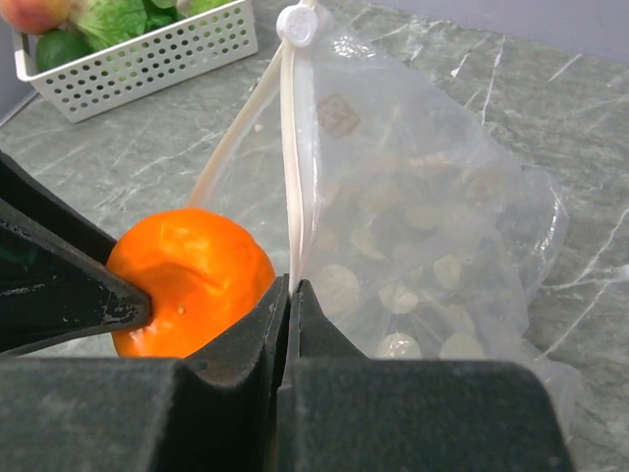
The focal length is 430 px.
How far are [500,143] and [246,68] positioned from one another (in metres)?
0.337

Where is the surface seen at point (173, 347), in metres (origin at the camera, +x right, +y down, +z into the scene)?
(-0.058, 0.046, 0.175)

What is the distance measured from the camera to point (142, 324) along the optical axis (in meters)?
0.176

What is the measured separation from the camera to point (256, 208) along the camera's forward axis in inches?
18.09

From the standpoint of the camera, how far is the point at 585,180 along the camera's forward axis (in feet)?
1.433

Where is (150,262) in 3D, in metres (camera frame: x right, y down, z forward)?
(-0.066, 0.010, 0.171)

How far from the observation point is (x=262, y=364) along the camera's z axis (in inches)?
3.06

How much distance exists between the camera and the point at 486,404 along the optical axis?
0.103 ft

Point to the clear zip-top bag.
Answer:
[415, 226]

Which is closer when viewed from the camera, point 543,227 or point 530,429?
point 530,429

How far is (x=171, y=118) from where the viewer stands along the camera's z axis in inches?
21.22

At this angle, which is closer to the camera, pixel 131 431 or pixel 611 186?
pixel 131 431

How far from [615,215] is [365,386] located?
0.480 m

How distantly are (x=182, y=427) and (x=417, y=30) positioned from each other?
0.628 m

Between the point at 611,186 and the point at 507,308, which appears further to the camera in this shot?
the point at 611,186

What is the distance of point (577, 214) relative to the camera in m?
0.419

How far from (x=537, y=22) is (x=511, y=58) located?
0.052 m

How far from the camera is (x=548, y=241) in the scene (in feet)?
1.330
